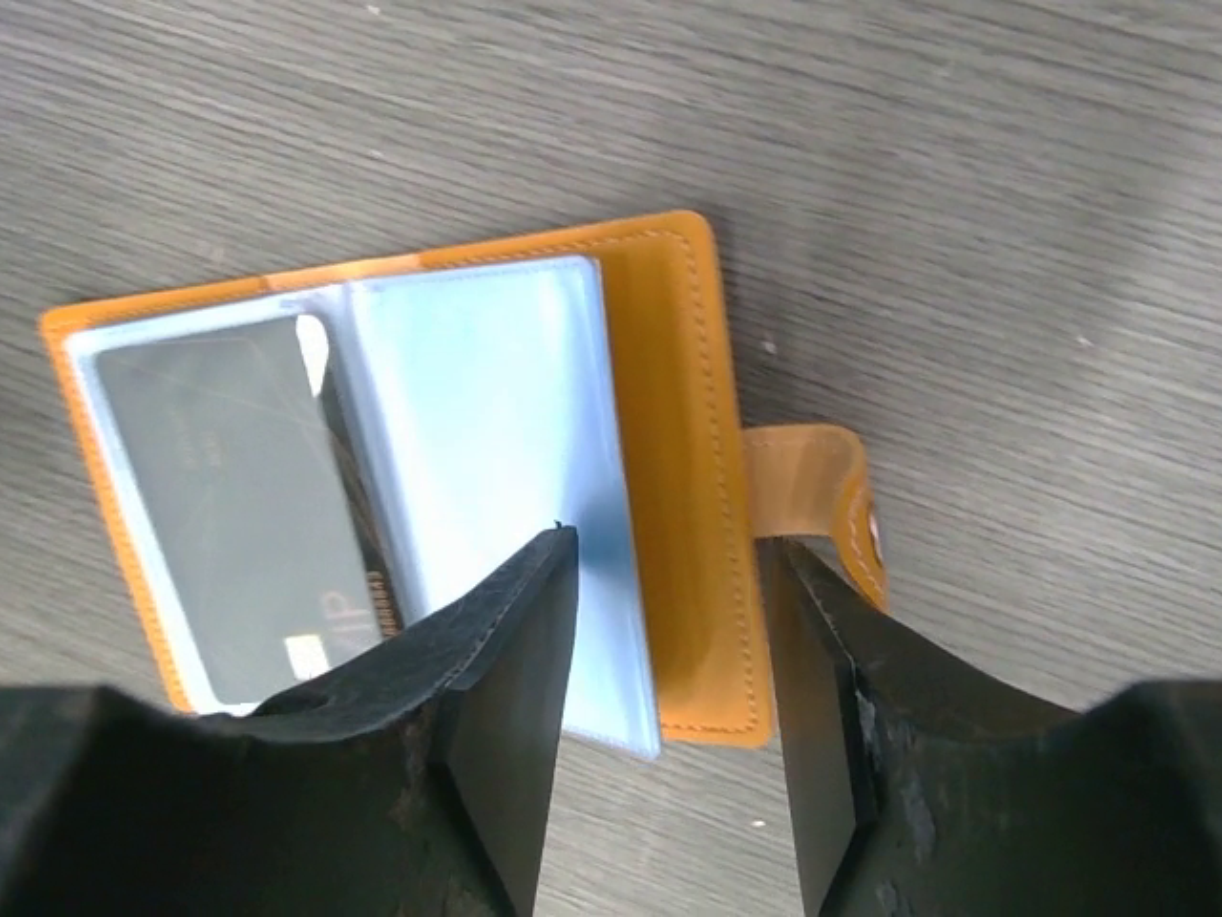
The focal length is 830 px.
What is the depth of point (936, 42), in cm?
13.9
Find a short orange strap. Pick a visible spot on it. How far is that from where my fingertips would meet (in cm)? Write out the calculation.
Where the fingertips would meet: pixel (663, 555), depth ~ 14.9 cm
Short orange strap: pixel (802, 459), depth ~ 16.3 cm
Ahead = object depth - fingertip depth = 16.3 - 14.9 = 1.4 cm
Right of the fingertips ~ 2.7 cm
Down from the fingertips ~ -1.7 cm
Straight-line distance = sqrt(ahead**2 + right**2 + down**2) = sqrt(1.4**2 + 2.7**2 + (-1.7)**2) = 3.5 cm
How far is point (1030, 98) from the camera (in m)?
0.139
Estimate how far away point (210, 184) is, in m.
0.174
